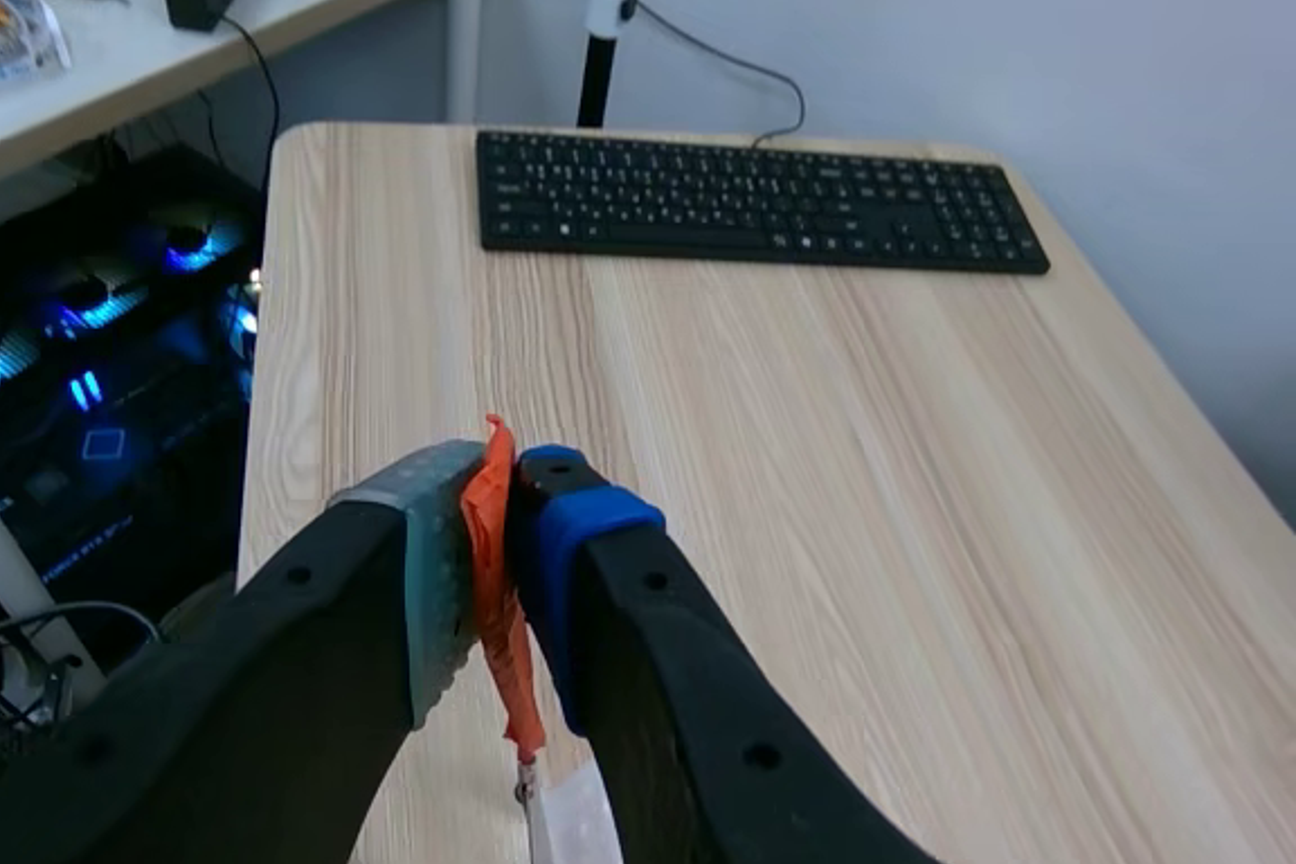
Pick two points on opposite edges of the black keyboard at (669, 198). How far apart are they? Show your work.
Real size ≈ 40.6 cm
Endpoints: (478, 190), (1024, 215)
Size in the image = √((1024 - 478)² + (215 - 190)²) = 547 px
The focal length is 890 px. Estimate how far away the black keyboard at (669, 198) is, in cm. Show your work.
Depth = focal length · real size / size in the image = 890 · 40.6 / 547 = 66.1 cm
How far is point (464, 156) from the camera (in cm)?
62.9
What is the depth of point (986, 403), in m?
0.547
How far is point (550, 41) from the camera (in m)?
0.910
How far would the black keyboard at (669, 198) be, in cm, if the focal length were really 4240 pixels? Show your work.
Depth = focal length · real size / size in the image = 4240 · 40.6 / 547 = 314.7 cm
